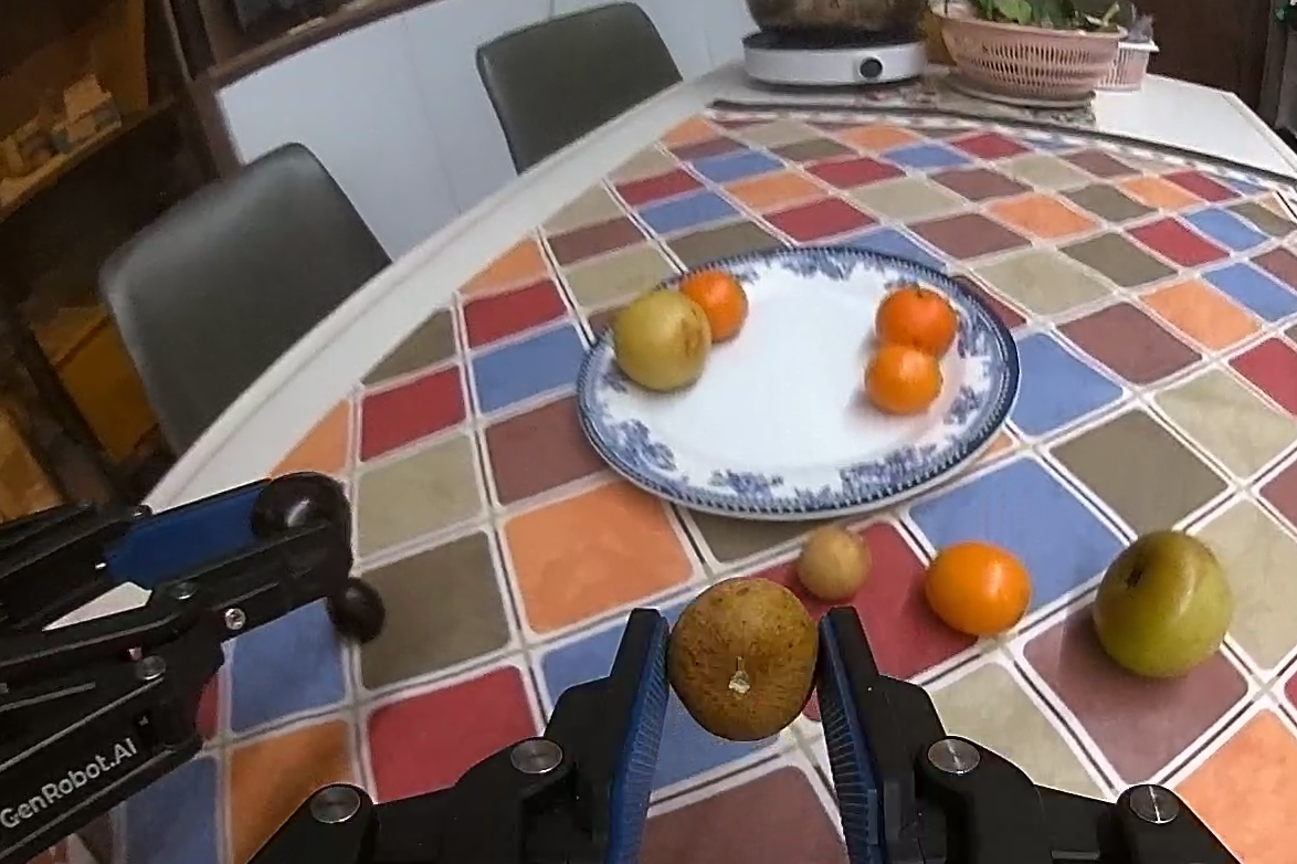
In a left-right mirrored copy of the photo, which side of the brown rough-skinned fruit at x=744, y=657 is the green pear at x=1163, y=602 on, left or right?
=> left
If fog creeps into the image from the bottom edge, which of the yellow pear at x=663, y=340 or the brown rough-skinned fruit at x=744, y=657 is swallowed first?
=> the brown rough-skinned fruit
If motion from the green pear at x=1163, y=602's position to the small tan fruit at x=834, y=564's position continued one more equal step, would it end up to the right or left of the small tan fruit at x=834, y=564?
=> left
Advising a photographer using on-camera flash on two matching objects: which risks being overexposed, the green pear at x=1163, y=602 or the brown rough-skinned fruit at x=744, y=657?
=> the brown rough-skinned fruit
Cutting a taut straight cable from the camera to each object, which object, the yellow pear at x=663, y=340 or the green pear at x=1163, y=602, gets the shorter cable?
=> the green pear
